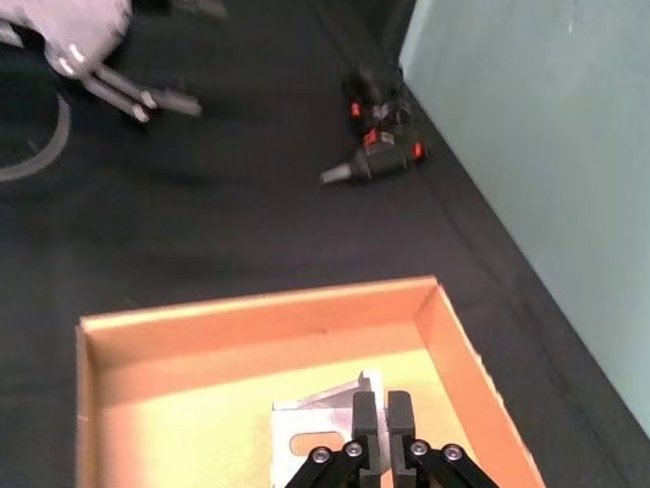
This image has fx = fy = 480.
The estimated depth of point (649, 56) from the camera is 55.0 cm.
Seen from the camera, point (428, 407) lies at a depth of 29.1 cm.
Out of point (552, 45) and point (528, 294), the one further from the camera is point (552, 45).
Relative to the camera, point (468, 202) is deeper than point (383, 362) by 13.0 cm.
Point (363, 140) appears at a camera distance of 43.3 cm.
